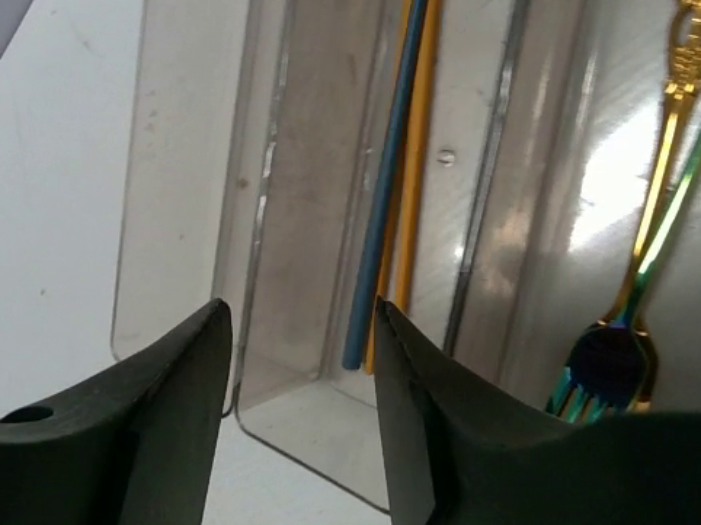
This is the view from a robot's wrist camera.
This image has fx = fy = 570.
Prompt: Tell me the distance from the viewpoint to the spot at (327, 80). Write numbers in words.
Response: Eight inches.

Prompt: Pick the nearer of the spot at (115, 135) and the spot at (50, 301).
Response: The spot at (115, 135).

Prompt: what is distance of the spot at (185, 490) to the camera
Write numbers in words.
Response: Four inches.

Prompt: Which is closer: the spot at (669, 208), the spot at (487, 48)?
Response: The spot at (669, 208).

